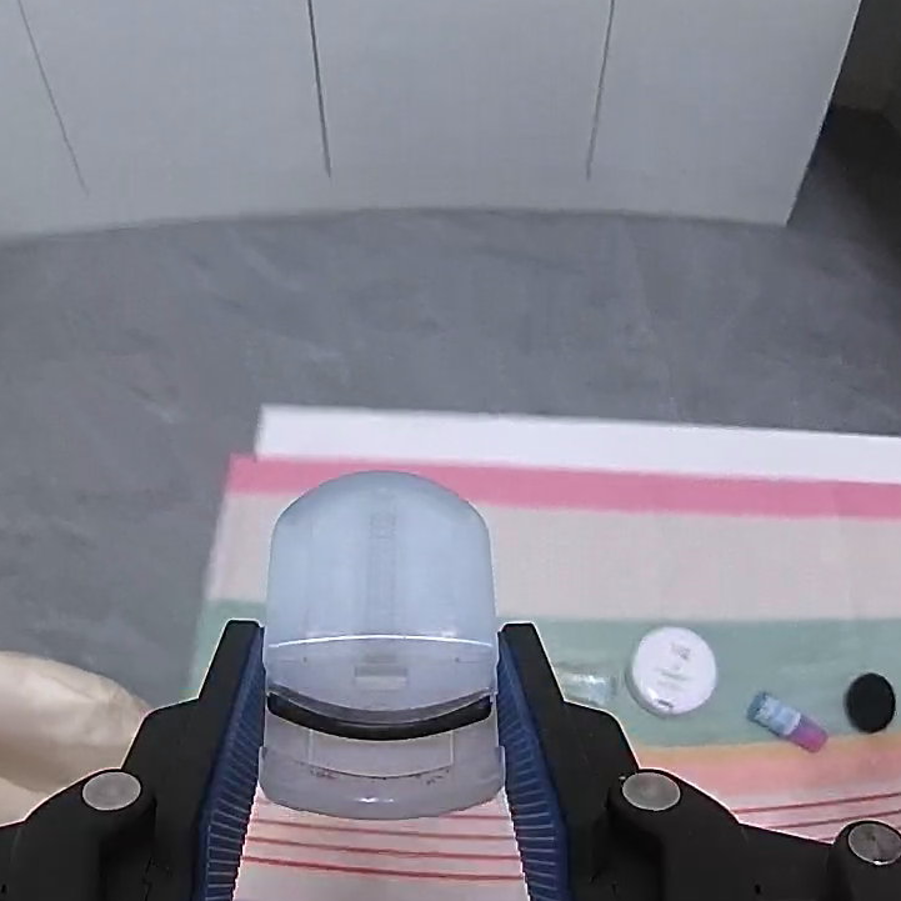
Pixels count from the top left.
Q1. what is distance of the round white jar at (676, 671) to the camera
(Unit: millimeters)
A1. 452 mm from the camera.

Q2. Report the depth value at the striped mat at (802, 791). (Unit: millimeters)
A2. Roughly 411 mm from the viewpoint.

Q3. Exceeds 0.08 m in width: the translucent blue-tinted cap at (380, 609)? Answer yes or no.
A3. no

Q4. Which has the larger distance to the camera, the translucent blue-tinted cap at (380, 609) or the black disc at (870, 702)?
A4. The farther one is the black disc.

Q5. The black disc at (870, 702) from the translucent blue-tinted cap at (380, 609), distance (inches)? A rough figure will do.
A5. Approximately 19 in.

